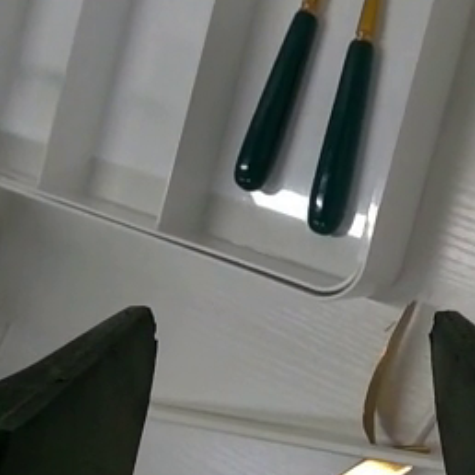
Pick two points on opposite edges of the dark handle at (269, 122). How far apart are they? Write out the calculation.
True size ≈ 8.3 cm
Opposite edges: (246, 188), (309, 13)
Apparent size = √((309 − 246)² + (188 − 13)²) = 186 px
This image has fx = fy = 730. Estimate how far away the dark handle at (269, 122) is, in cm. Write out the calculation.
Depth = focal length × true size / apparent size = 730 × 8.3 / 186 = 32.6 cm
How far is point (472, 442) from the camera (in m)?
0.11
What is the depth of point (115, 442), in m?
0.12
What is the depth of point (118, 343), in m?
0.12
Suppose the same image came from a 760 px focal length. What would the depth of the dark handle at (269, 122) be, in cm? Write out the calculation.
Depth = focal length × true size / apparent size = 760 × 8.3 / 186 = 33.9 cm
